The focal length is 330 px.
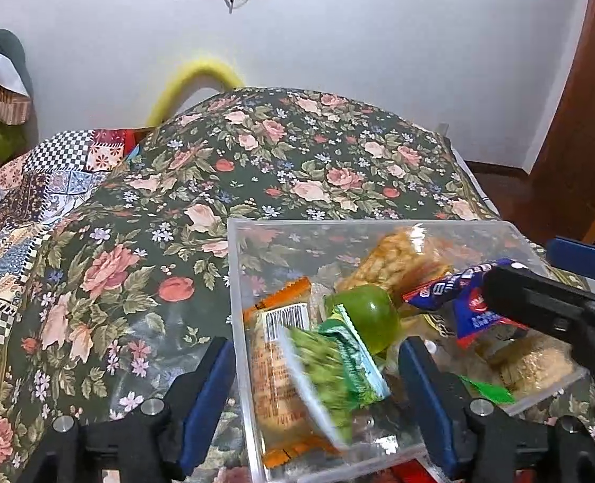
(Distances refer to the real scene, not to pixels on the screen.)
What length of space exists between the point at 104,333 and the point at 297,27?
1.411 meters

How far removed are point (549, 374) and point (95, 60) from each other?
1.662m

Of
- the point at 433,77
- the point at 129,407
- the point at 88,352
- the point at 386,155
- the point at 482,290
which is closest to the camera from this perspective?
the point at 482,290

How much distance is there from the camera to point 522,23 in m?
1.194

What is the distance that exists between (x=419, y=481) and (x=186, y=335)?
0.601 ft

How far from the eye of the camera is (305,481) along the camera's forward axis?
104 millimetres

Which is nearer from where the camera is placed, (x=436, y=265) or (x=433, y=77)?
(x=436, y=265)

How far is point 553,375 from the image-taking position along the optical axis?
139 mm

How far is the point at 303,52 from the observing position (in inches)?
50.66

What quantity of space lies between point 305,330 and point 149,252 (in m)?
0.173

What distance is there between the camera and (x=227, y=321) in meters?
0.236

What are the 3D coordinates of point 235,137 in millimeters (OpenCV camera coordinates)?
(-101, -169, 504)

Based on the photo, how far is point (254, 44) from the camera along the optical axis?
48.13 inches

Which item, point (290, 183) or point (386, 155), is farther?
point (386, 155)

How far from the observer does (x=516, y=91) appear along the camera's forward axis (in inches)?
59.47

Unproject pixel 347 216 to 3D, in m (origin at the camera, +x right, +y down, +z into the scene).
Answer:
(0.066, -0.034, 0.433)

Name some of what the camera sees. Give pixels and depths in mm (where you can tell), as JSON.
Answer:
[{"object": "clear box", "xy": [264, 245]}, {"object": "green pea packet", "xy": [334, 383], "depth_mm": 139}]

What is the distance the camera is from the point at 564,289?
78 millimetres
